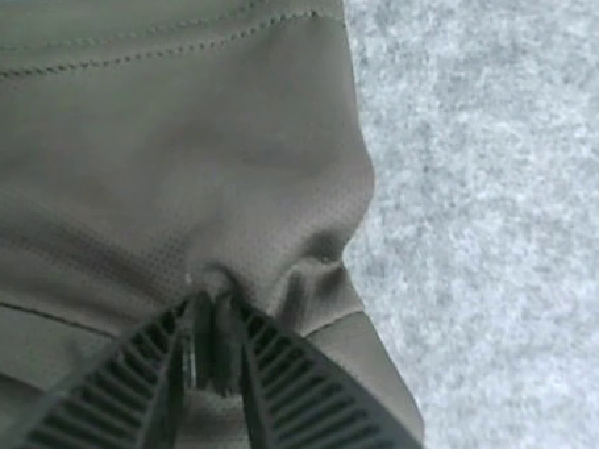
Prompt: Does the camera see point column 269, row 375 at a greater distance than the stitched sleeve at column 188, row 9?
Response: no

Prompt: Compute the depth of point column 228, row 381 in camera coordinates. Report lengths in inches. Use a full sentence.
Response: Point column 228, row 381 has a depth from the camera of 4.6in.

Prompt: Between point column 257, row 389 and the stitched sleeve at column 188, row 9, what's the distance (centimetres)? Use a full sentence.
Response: The 3D distance between point column 257, row 389 and the stitched sleeve at column 188, row 9 comes to 8.3cm.

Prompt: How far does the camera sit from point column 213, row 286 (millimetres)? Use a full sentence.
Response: The camera is separated from point column 213, row 286 by 122mm.

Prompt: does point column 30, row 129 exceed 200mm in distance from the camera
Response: no

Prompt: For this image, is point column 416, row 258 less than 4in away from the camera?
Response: no

